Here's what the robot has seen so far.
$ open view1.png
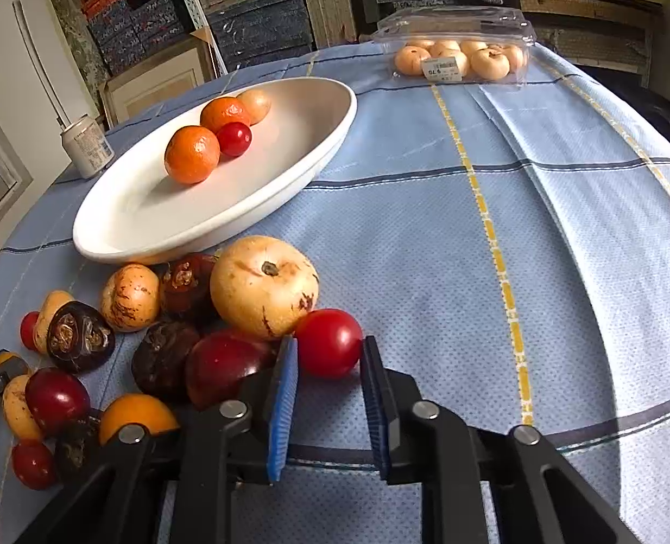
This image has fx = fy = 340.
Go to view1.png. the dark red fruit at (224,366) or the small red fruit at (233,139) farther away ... The small red fruit.
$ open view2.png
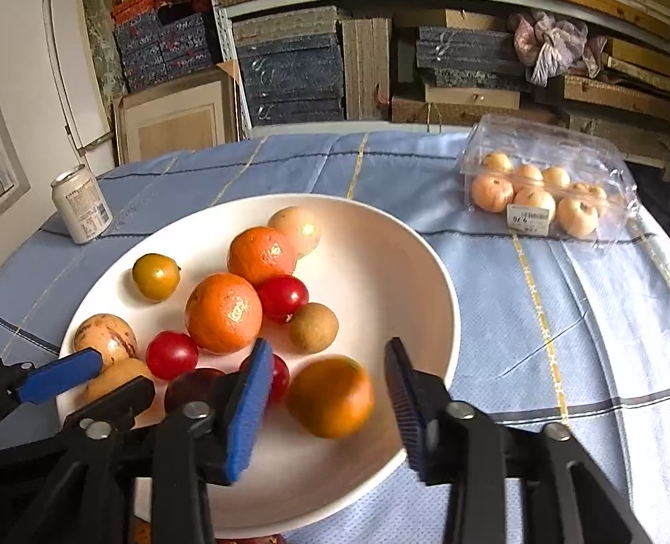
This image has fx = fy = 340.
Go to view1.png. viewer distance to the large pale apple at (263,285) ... 12.9 cm.
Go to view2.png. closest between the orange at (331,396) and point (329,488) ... Point (329,488).
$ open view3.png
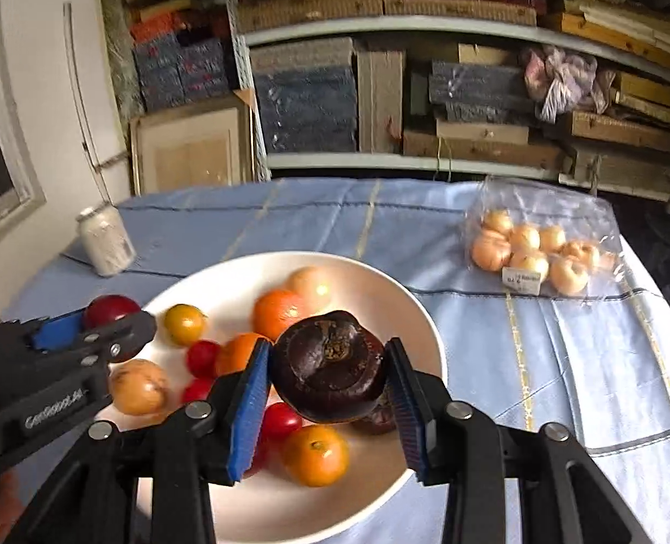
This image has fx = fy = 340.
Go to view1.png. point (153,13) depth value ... 96.3 cm.
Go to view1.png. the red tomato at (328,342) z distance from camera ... 11.4 cm.
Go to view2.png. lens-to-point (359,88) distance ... 108.1 cm.
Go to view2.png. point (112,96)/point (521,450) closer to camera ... Point (521,450).
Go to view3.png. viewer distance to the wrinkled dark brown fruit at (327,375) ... 10.9 cm.
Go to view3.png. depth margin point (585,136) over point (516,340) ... 55.4 cm.
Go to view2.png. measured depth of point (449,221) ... 28.6 cm.
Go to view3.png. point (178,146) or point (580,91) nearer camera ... Point (580,91).
